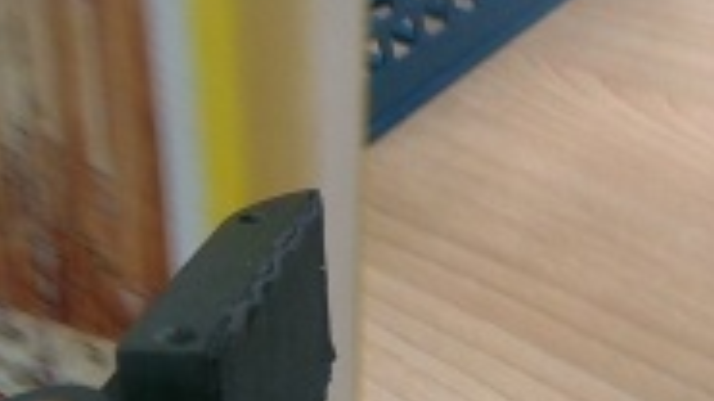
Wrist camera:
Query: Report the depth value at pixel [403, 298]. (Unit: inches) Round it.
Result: 10
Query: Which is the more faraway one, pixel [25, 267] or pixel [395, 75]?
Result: pixel [395, 75]
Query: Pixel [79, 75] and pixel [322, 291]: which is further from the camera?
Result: pixel [79, 75]
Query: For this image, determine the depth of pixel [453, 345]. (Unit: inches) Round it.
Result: 9
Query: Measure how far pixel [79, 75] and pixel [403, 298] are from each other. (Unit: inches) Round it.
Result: 6
